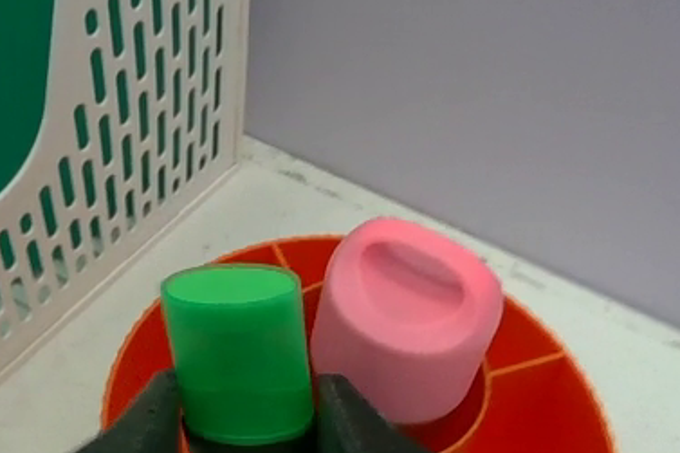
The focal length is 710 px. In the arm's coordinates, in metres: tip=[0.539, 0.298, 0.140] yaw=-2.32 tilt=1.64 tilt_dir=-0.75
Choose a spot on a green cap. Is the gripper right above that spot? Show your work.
Green cap: pixel (233, 318)
Spot straight below the gripper: (246, 394)
Gap right in the picture: about -0.004 m
Gap up in the picture: about -0.004 m
Picture right, in the arm's axes = (cos(yaw), sin(yaw)) = (cos(-2.32), sin(-2.32)) = (-0.681, -0.732)
Picture up, in the arm's axes = (-sin(yaw), cos(yaw)) = (0.732, -0.681)
Move = gap right * picture right + gap up * picture up = -0.004 * (-0.681, -0.732) + (-0.004) * (0.732, -0.681) = (0.000, 0.006) m
New position = tip + move = (0.539, 0.298) + (0.000, 0.006) = (0.539, 0.304) m
Distance to move = sqrt(0.000^2 + 0.006^2) = 0.006 m
Lined up (within 0.02 m)? 0.006 < 0.02, so yes
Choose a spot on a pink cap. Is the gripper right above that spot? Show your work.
Pink cap: pixel (410, 314)
Spot straight below the gripper: (246, 394)
Gap right in the picture: about 0.035 m
Gap up in the picture: about 0.015 m
Picture right, in the arm's axes = (cos(yaw), sin(yaw)) = (cos(-2.32), sin(-2.32)) = (-0.681, -0.732)
Picture up, in the arm's axes = (-sin(yaw), cos(yaw)) = (0.732, -0.681)
Move = gap right * picture right + gap up * picture up = 0.035 * (-0.681, -0.732) + 0.015 * (0.732, -0.681) = (-0.013, -0.036) m
New position = tip + move = (0.539, 0.298) + (-0.013, -0.036) = (0.526, 0.262) m
Distance to move = sqrt((-0.013)^2 + (-0.036)^2) = 0.038 m
Lined up (within 0.02 m)? 0.038 >= 0.02, so no
